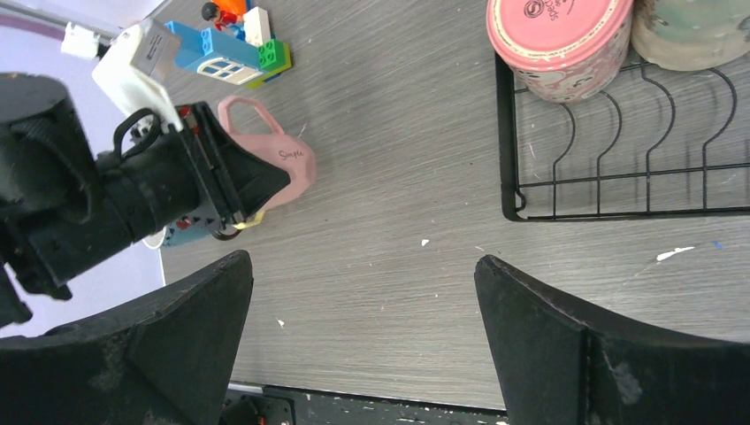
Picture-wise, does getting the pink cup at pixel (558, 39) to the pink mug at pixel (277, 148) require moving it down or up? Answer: Down
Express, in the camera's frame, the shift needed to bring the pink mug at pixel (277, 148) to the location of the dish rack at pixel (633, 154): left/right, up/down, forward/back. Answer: 32.4 centimetres right, 1.5 centimetres down and 5.5 centimetres back
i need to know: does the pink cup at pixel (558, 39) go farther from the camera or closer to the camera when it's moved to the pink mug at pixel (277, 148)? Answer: Farther
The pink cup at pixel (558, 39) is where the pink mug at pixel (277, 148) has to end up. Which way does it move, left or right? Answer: Right
